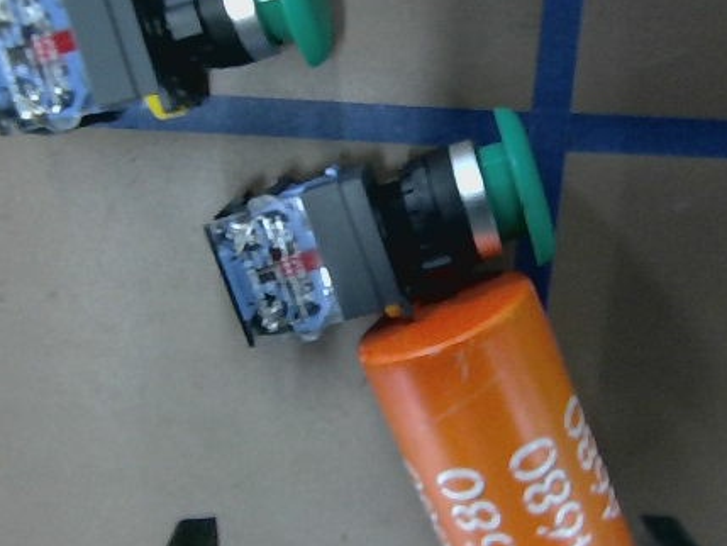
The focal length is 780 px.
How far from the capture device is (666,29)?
0.635 ft

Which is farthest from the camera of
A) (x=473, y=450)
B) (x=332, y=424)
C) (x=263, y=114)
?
(x=332, y=424)

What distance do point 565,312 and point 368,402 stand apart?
60 mm

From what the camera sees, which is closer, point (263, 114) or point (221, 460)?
point (263, 114)

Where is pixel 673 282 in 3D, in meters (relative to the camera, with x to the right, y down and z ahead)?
(0.084, 0.003, 0.211)

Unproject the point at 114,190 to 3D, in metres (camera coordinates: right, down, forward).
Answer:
(-0.066, -0.022, 0.209)

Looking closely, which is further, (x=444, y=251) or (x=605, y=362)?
(x=605, y=362)

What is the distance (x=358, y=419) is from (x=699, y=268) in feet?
0.336

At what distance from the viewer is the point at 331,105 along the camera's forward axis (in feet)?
0.659

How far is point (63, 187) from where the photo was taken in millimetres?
209

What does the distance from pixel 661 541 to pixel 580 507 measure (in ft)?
0.153

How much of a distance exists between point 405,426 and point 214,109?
94 mm

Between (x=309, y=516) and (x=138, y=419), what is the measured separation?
57 mm

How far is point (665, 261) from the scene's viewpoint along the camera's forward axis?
21.0 cm

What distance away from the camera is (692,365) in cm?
21.7

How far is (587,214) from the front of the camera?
207mm

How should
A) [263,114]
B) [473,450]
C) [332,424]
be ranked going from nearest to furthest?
1. [473,450]
2. [263,114]
3. [332,424]

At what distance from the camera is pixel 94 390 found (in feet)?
0.738

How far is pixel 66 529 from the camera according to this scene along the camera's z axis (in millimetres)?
238

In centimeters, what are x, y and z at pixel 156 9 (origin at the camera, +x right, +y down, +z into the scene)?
(-4.5, -5.7, 16.8)

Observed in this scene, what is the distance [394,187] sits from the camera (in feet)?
0.594

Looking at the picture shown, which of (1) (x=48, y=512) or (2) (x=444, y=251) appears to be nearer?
(2) (x=444, y=251)

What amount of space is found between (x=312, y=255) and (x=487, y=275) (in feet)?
0.155
